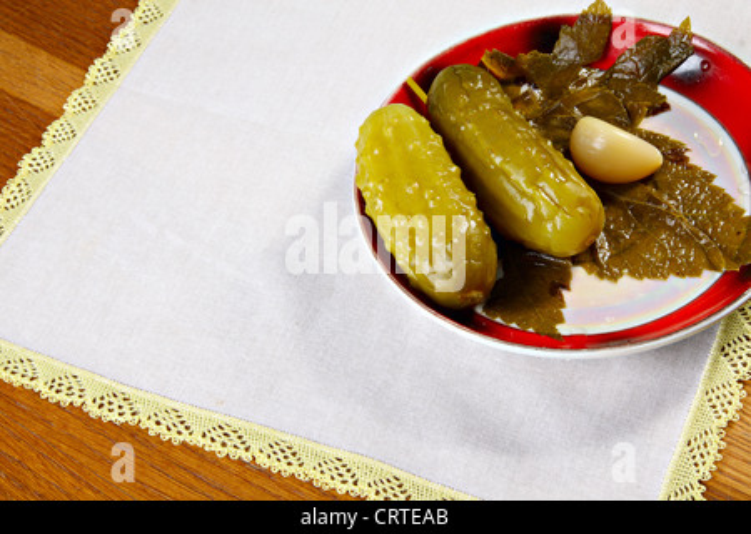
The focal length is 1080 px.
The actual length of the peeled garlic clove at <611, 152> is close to 3.2 centimetres.
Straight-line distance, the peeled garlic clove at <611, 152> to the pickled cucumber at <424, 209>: 7.3 centimetres.
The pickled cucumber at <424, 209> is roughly 3.3 centimetres across.
